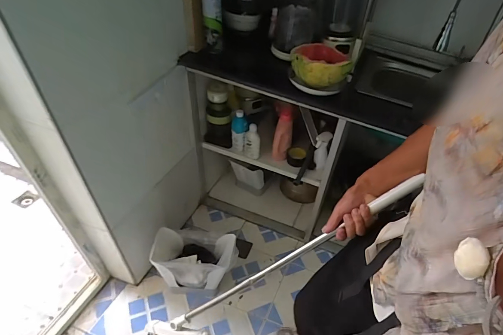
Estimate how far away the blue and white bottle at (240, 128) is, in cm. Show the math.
Endpoints: (239, 109), (239, 152)
Physical size ≈ 18.9 cm
Size in the image = 152 - 109 = 43 px
Focal length ≈ 300 px
Depth = focal length × physical size / size in the image = 300 × 18.9 / 43 = 131.9 cm
